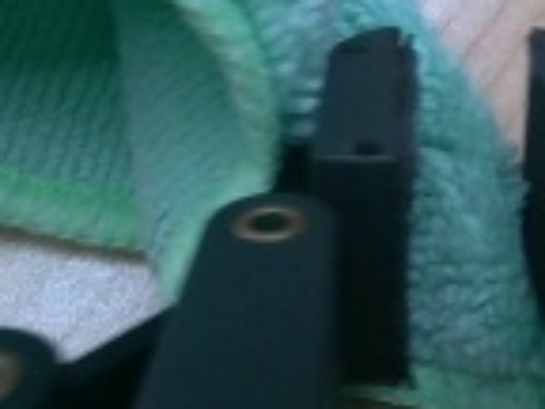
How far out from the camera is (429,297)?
0.298 ft

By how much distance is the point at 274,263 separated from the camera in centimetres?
7.0

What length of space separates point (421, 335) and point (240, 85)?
0.110 feet

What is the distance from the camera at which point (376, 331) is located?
3.04 inches

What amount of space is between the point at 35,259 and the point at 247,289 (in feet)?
0.13

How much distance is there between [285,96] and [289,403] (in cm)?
4.0

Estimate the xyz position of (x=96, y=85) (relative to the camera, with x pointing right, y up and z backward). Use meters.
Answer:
(-0.020, 0.014, -0.100)

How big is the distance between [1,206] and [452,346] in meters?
0.05

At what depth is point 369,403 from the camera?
98 millimetres

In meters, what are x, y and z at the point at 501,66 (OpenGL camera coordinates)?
(0.034, 0.020, -0.116)

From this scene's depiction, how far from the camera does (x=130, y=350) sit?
7.1 centimetres

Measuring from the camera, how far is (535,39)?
96 millimetres

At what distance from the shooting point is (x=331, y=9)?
99 mm

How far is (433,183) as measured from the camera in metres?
0.09

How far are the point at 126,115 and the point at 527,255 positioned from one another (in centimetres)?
4.9

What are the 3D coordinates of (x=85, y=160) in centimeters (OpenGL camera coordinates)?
(-2.1, 0.5, -9.9)

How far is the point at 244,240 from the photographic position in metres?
0.07

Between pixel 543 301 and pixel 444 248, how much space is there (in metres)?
0.01
